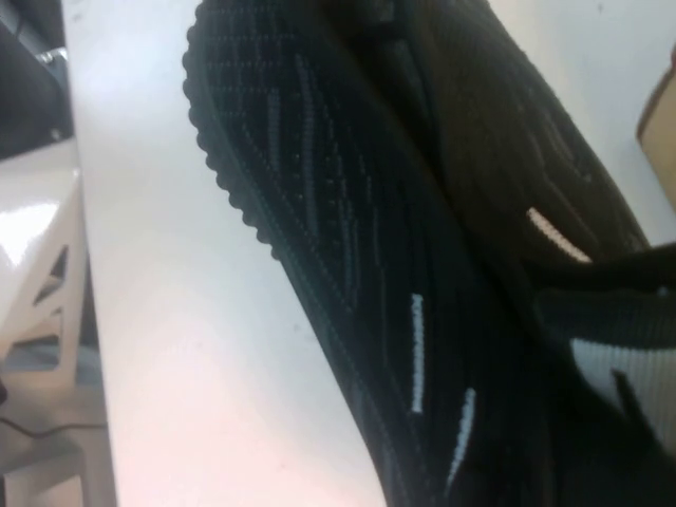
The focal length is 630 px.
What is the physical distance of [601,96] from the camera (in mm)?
397

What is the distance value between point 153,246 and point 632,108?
1.019ft

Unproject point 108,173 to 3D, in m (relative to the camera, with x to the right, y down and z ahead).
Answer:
(-0.149, -0.059, 0.431)

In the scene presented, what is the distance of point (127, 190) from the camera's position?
42.6cm

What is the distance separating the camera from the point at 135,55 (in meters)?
0.447

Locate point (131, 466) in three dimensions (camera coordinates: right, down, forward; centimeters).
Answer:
(-11.7, 12.2, 37.8)

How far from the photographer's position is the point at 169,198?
0.418m

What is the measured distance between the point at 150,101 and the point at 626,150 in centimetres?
30.7

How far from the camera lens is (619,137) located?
38.6cm

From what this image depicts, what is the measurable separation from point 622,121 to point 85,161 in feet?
1.139

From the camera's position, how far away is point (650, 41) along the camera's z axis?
0.401m

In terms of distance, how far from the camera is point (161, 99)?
1.427 feet

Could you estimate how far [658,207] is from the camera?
1.205 feet

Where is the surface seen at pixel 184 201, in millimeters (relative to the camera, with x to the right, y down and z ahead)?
(-94, -39, 414)

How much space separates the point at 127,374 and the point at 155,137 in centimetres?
15.7

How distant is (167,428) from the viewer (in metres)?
0.379

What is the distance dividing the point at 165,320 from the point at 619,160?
0.959 feet

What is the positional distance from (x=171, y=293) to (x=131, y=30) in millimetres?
195
